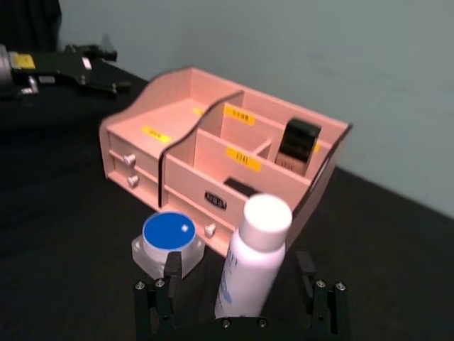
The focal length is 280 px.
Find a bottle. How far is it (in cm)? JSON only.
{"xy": [251, 263], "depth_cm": 20.2}
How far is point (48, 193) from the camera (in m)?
0.377
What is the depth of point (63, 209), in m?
0.357
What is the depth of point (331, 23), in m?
0.466
